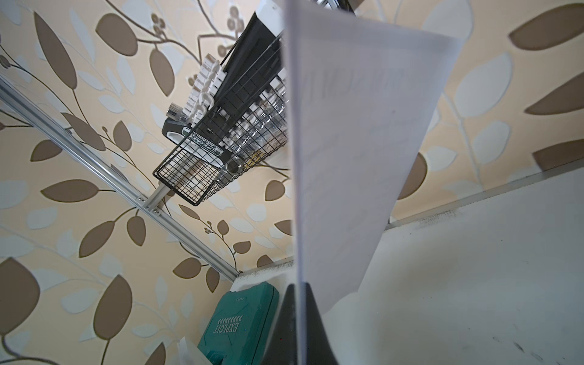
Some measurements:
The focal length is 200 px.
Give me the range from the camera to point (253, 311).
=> That's 513 millimeters.
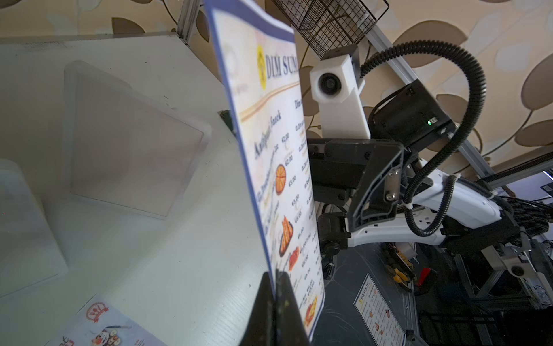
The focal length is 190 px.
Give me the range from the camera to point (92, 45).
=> That's 469 millimeters.
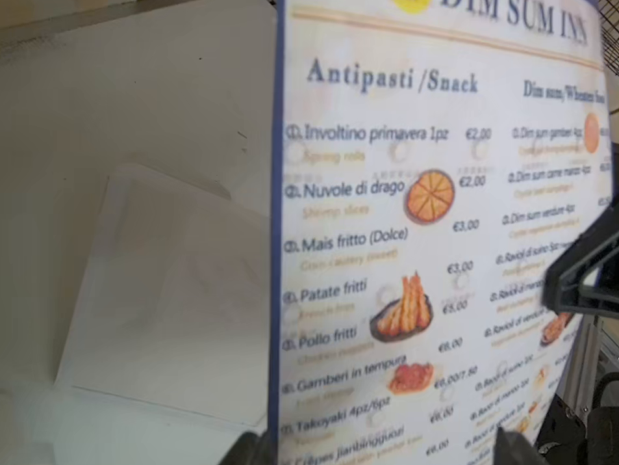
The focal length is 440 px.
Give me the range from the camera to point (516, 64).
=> That's 118 millimeters.
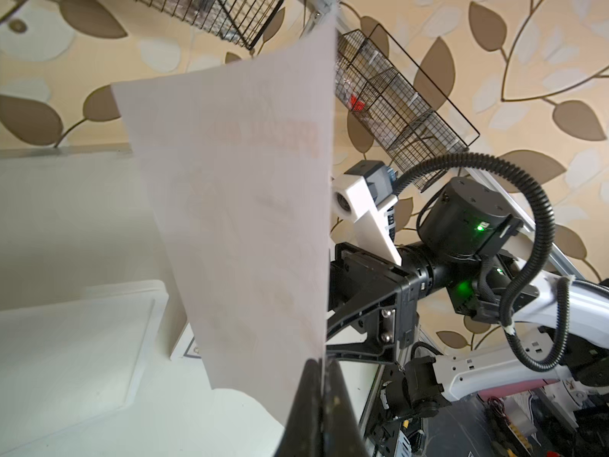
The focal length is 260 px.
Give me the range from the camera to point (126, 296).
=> That's 210 millimeters.
